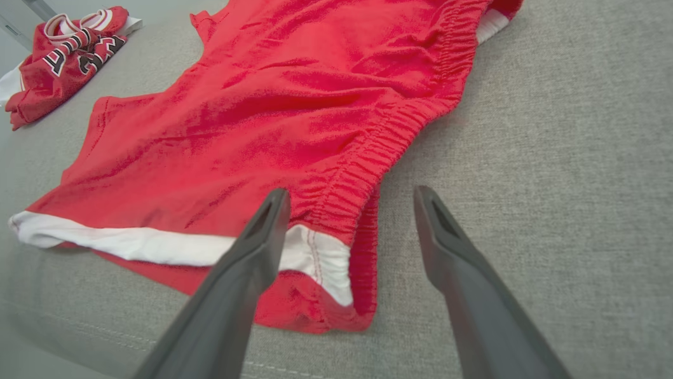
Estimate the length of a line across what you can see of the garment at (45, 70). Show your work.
Real span ~ 21.8 cm
Edges: (6, 110), (107, 9)
Span in the image = sqrt((107 - 6)**2 + (110 - 9)**2) = 143 px
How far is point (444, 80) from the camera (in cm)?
15.3
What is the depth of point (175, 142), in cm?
20.1
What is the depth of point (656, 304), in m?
0.095
